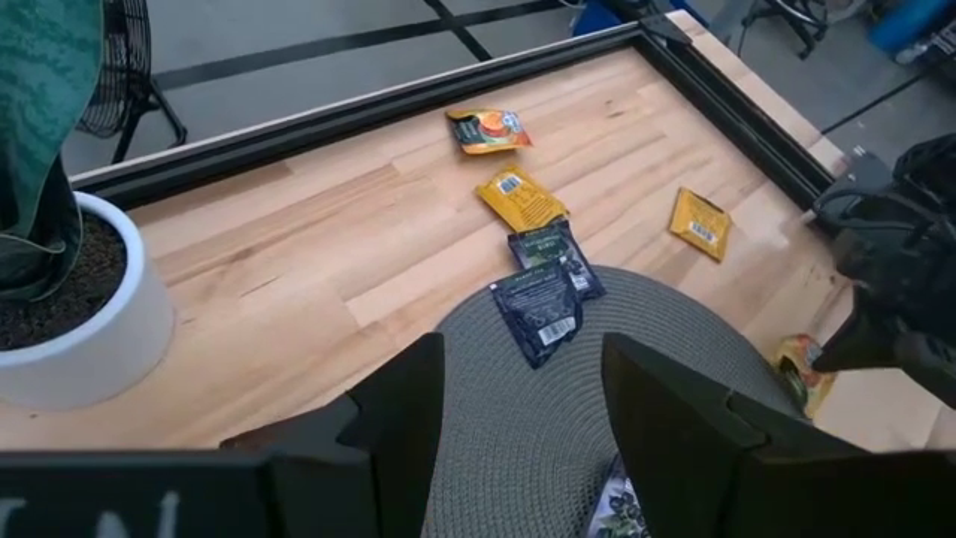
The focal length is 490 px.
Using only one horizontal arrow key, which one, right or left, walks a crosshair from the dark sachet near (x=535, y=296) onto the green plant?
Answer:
left
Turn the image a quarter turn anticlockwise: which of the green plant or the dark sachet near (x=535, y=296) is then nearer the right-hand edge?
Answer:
the dark sachet
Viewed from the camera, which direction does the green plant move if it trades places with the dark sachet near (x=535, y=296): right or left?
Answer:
right
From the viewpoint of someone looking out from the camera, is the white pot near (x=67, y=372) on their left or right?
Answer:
left
